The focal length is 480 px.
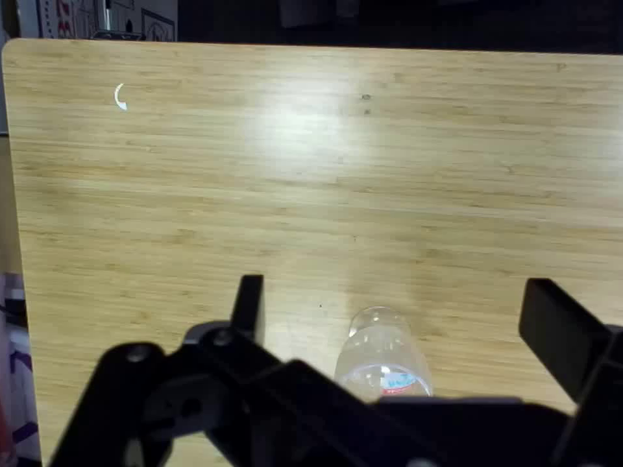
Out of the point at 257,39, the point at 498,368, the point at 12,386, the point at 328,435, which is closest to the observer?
the point at 328,435

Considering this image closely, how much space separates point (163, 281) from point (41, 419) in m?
0.267

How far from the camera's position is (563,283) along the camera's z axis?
1.591ft

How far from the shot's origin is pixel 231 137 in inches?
19.28

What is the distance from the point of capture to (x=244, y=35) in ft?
4.055

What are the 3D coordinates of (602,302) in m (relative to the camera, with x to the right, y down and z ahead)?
(0.294, 0.070, 0.484)

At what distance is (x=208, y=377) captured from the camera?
0.359 feet

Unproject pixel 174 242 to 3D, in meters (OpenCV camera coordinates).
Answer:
(-0.152, 0.010, 0.525)

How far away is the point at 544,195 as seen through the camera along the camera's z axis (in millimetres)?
467

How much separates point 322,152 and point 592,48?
3.345ft

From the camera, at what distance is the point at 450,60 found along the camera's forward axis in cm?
44.9

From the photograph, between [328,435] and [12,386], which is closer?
[328,435]

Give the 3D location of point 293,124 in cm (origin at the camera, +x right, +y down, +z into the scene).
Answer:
(-1.9, -11.0, 48.0)

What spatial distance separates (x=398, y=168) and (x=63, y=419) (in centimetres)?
51.9

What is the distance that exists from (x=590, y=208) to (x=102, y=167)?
1.649 ft

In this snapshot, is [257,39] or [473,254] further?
[257,39]

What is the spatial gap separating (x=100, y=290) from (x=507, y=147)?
1.531 ft

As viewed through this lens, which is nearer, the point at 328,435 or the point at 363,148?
the point at 328,435

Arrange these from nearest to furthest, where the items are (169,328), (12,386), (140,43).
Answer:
1. (140,43)
2. (169,328)
3. (12,386)

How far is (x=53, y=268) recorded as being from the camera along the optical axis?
55.2 cm

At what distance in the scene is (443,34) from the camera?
118.6cm

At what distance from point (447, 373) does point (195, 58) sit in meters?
0.426

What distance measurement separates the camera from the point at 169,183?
51.0 centimetres
